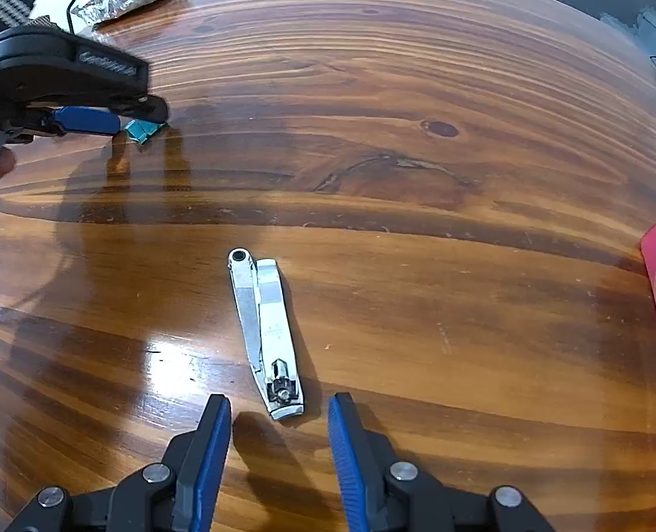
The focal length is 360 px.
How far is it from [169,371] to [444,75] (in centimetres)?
26.0

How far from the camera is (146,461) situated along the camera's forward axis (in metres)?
0.115

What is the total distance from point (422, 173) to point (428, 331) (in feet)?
0.279

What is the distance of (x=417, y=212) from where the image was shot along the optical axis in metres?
0.167

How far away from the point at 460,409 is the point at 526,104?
0.722 feet

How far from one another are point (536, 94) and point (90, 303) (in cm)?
33.2

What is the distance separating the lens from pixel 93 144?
217 millimetres

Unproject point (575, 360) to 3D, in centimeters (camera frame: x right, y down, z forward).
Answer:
(11.3, 3.7, 13.0)

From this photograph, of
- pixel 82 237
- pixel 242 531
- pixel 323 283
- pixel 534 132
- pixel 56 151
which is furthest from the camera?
pixel 56 151

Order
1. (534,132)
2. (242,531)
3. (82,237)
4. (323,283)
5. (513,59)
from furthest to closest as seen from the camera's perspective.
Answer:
(513,59) → (534,132) → (82,237) → (323,283) → (242,531)

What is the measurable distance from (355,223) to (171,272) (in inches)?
3.49

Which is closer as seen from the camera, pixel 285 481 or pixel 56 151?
pixel 285 481

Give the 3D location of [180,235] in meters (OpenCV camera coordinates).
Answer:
(-0.072, -0.016, 0.167)

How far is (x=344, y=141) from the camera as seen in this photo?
19.4 centimetres

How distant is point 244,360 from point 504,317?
11.1 cm

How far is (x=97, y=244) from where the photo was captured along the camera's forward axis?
16.9 cm

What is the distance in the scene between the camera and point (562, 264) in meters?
0.152

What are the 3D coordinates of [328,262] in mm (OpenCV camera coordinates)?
(0, -1, 155)

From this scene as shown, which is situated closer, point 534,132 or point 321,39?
point 534,132

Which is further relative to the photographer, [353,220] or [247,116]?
[247,116]

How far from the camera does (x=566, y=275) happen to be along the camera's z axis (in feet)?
0.492

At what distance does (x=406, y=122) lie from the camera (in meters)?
0.201

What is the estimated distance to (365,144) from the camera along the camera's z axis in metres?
0.191
